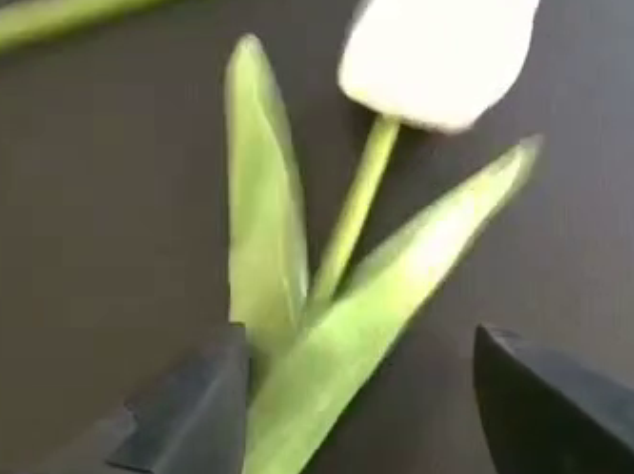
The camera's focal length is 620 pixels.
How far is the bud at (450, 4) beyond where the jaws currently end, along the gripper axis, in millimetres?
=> 25 millimetres.
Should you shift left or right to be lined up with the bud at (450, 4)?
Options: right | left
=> right
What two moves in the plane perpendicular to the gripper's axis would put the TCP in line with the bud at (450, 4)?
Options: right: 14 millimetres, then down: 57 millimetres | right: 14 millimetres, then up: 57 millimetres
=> right: 14 millimetres, then up: 57 millimetres
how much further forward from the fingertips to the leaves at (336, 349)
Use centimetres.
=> 0.6 centimetres.
